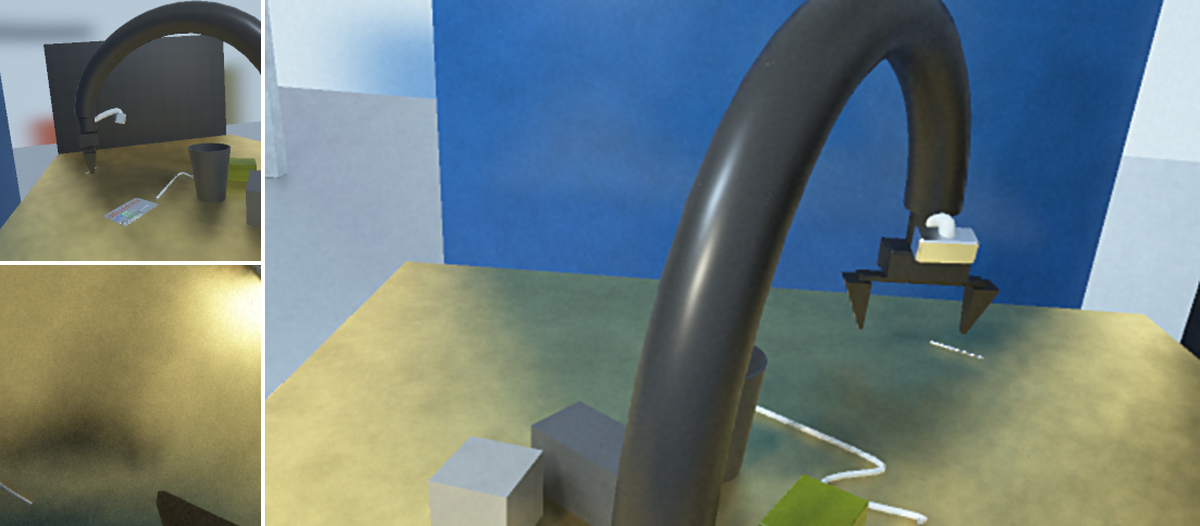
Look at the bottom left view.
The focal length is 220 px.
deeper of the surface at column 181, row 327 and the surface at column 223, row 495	The surface at column 223, row 495.
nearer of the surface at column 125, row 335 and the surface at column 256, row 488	The surface at column 125, row 335.
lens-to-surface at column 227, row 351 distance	0.144 m.
